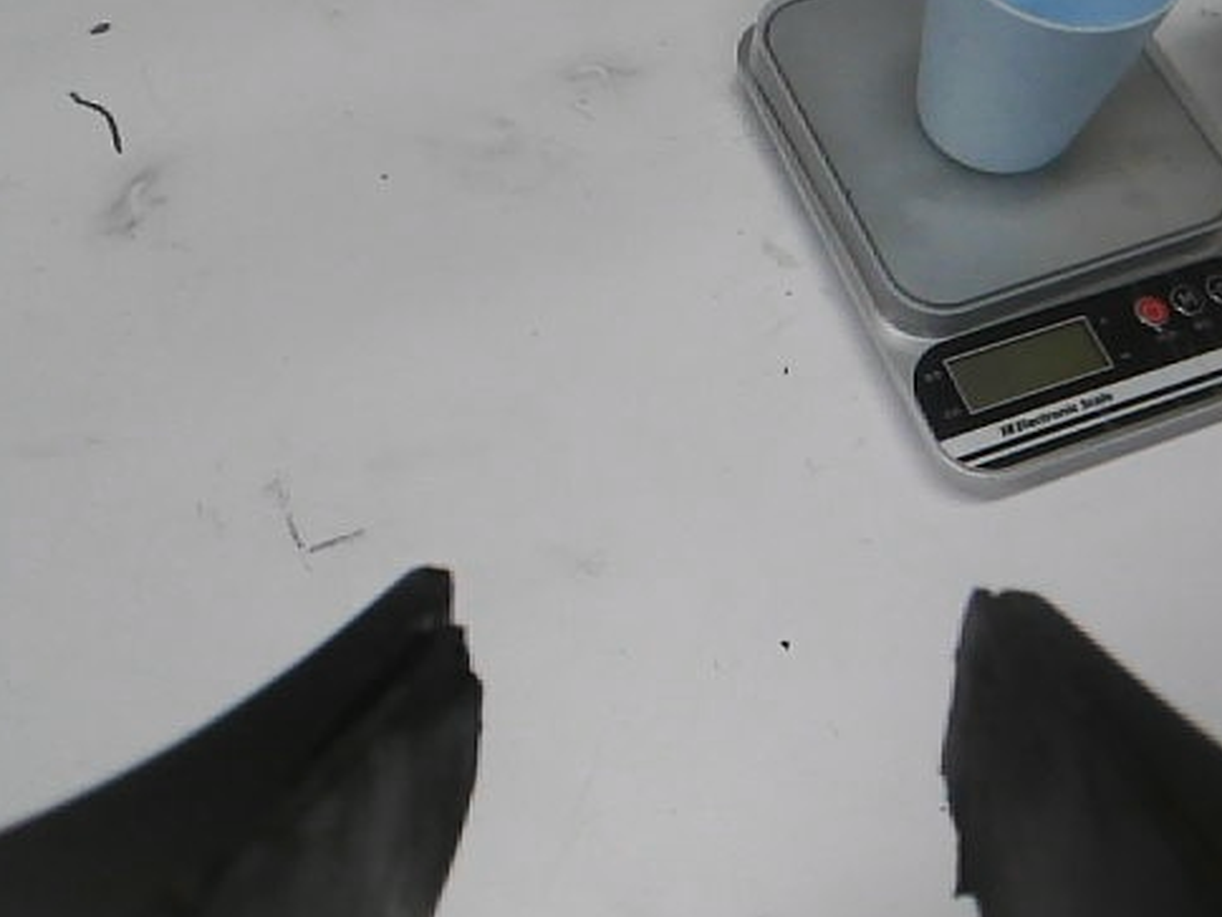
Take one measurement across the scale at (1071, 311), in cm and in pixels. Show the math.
Actual size ≈ 14.8 cm
Edge pixels: (846, 287), (1200, 110)
Size in pixels = sqrt((1200 - 846)^2 + (287 - 110)^2) = 396 px
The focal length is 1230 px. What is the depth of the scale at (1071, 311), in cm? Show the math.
Depth = focal length * actual size / size in pixels = 1230 * 14.8 / 396 = 46.0 cm
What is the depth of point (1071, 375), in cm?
41.1
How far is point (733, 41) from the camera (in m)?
0.50
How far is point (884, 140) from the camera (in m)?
0.43
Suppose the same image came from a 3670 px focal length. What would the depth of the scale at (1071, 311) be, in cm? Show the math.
Depth = focal length * actual size / size in pixels = 3670 * 14.8 / 396 = 137.2 cm
